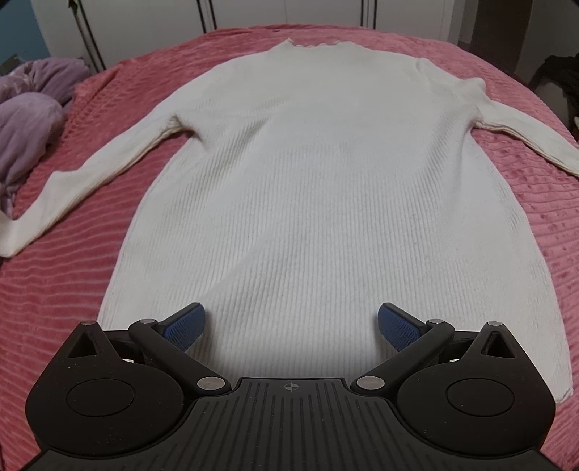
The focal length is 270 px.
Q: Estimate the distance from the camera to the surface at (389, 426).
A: 4.5 cm.
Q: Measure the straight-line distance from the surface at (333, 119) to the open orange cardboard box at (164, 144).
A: Not found.
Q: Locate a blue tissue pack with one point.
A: Blue tissue pack not visible.
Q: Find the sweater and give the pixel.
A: (318, 188)
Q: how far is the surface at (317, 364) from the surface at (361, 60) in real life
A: 42.1 cm.
